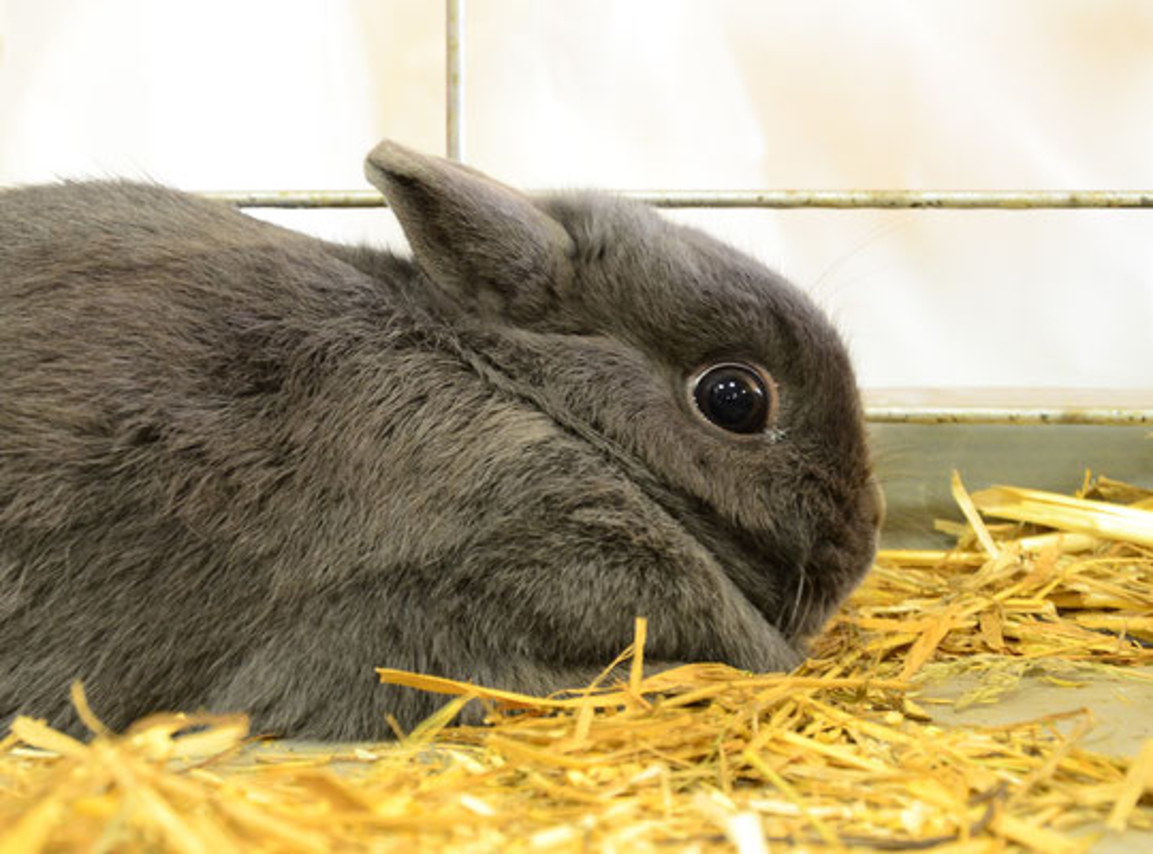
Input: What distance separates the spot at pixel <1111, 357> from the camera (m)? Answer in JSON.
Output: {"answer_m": 0.513}
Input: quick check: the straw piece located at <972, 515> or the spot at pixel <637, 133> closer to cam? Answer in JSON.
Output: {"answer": "straw piece located at <972, 515>"}
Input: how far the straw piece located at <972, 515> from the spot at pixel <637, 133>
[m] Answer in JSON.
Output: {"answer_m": 0.177}
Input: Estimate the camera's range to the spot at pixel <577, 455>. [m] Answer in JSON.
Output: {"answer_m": 0.272}
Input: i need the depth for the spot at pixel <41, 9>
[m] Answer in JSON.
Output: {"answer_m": 0.474}
